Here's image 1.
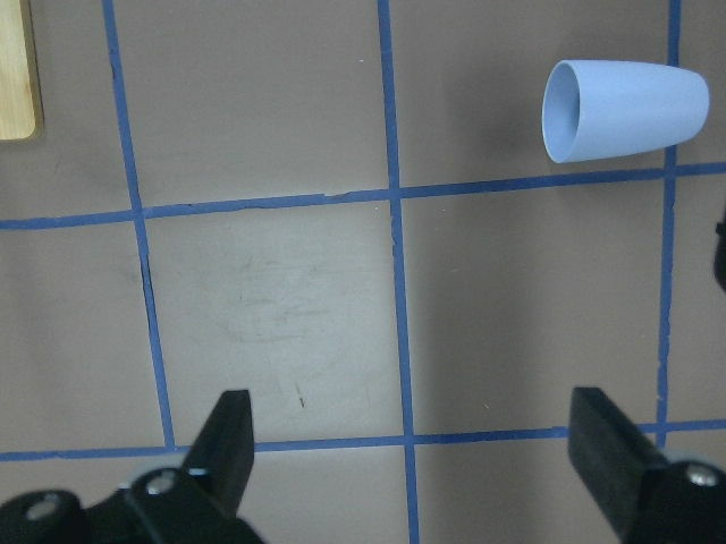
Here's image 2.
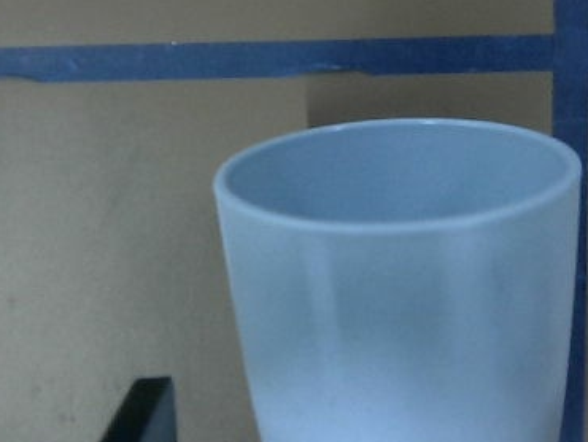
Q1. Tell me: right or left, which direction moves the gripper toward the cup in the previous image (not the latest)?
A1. Right.

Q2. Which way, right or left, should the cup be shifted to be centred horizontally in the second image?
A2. Left.

